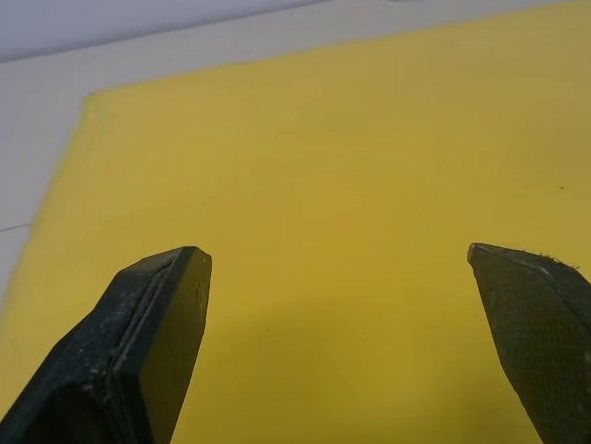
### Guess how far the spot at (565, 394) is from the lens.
64 mm

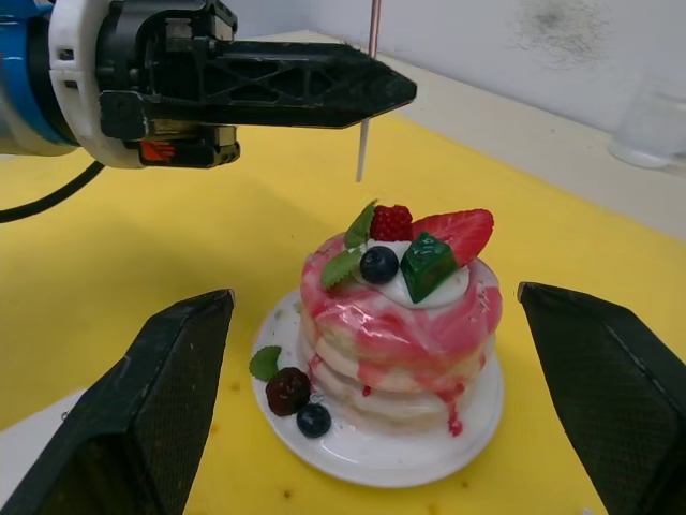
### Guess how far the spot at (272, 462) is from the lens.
177 mm

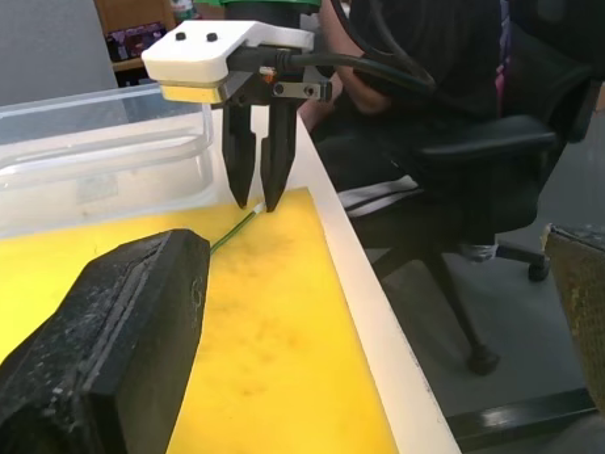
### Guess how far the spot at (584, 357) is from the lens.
87 mm

